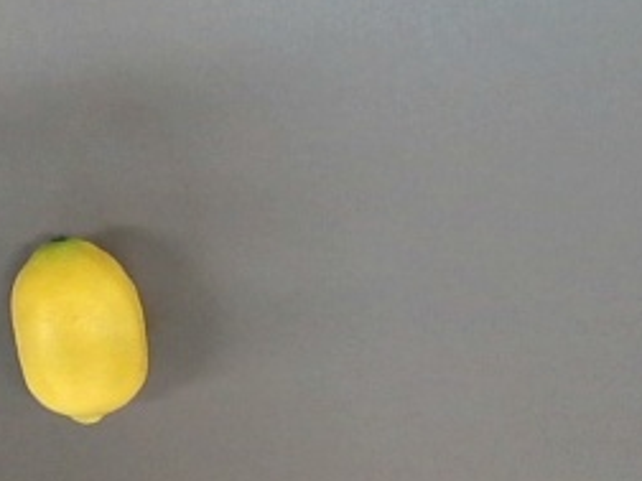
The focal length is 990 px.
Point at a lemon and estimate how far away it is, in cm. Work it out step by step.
Position in the image: (72, 306)
Opposite edges: (66, 239), (92, 420)
Apparent size = sqrt((92 - 66)^2 + (420 - 239)^2) = 183 px
True size: about 8.6 cm
Depth = focal length * true size / apparent size = 990 * 8.6 / 183 = 46.5 cm
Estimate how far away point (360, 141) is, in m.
0.473
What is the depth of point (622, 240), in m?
0.488
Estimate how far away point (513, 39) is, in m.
0.457
